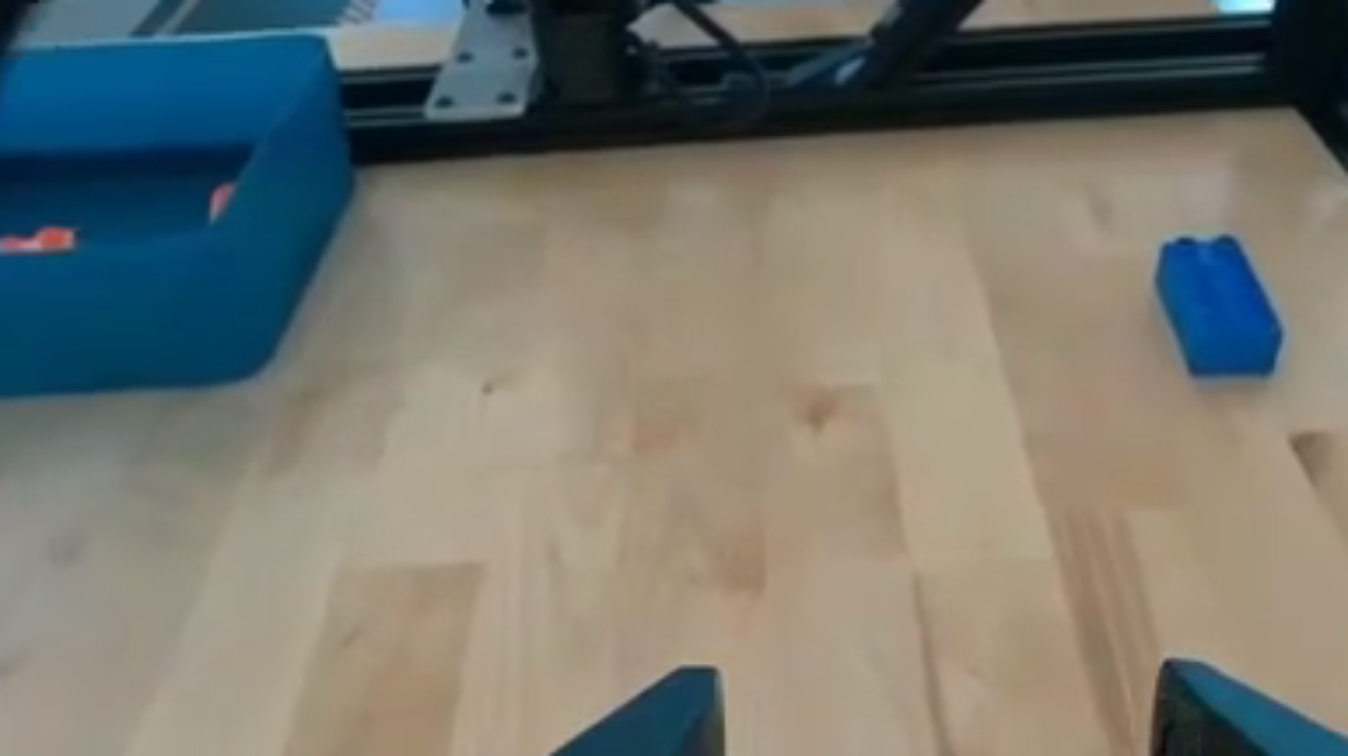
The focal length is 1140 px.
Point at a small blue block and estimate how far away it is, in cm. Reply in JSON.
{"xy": [1223, 323], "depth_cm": 42.0}
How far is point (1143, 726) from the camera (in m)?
0.32
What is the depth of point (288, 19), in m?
2.86
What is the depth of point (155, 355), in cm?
43.2
